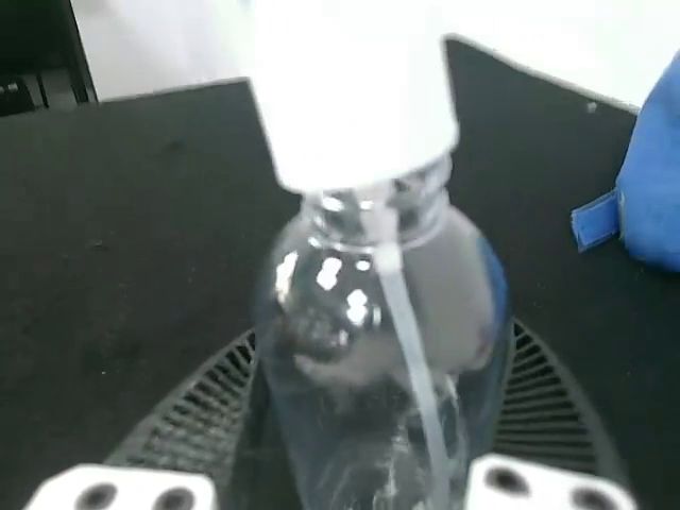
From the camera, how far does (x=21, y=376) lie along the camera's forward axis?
0.15m

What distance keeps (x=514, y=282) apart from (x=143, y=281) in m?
0.15

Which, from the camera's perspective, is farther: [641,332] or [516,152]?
[516,152]

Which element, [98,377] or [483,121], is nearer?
[98,377]

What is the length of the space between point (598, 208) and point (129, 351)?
0.20 m

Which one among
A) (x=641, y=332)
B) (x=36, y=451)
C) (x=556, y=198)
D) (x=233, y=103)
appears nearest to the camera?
(x=36, y=451)

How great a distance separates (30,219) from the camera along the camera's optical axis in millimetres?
214

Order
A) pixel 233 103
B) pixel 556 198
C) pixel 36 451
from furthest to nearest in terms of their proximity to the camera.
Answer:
pixel 233 103 > pixel 556 198 > pixel 36 451

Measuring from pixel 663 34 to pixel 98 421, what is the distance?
0.39 metres

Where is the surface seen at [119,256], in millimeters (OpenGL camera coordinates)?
(-87, -2, -197)

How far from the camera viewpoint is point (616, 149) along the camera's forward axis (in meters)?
0.27

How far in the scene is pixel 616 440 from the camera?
0.14m

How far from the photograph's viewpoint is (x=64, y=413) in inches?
5.78

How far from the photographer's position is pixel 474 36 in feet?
1.46

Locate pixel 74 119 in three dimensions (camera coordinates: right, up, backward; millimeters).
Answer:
(-151, 77, -281)

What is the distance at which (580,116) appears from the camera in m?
0.30

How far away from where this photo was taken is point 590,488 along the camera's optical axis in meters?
0.07

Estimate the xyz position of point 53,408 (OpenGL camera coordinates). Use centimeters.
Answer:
(-8.6, -4.8, -14.8)

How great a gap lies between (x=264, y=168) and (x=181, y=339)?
11.2cm

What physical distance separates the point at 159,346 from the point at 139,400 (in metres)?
0.02

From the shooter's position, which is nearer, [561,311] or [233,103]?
[561,311]

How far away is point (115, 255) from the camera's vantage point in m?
0.20

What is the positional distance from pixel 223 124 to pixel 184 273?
0.12 meters
